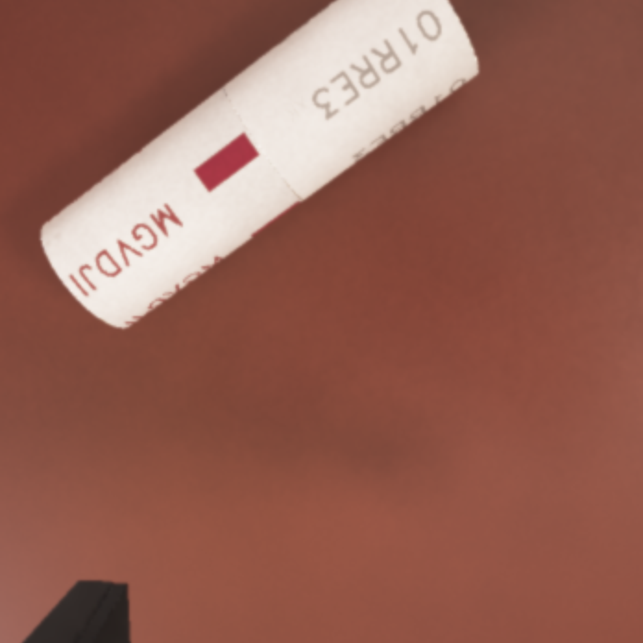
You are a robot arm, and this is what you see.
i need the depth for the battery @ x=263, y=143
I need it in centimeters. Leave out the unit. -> 11.8
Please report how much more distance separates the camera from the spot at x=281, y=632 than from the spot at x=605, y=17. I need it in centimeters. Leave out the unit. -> 2.1
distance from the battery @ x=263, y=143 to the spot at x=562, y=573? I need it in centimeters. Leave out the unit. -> 9.5
